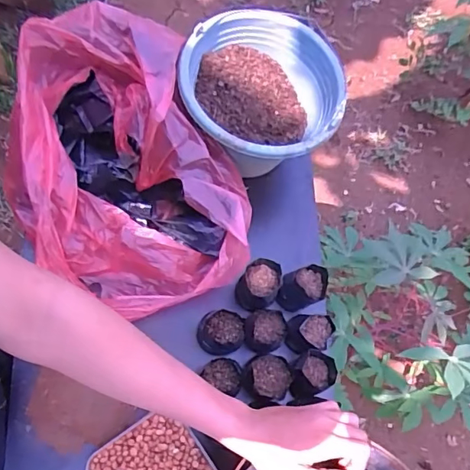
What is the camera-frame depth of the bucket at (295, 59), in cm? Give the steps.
Edges: (177, 84), (346, 84)
Physical span parallel to the image plane ≈ 27.6 cm
Span in pixels = 346 - 177 = 169 px
Focal length ≈ 470 px
Distance from the camera = focal length · physical span / span in pixels = 470 · 27.6 / 169 = 76.8 cm
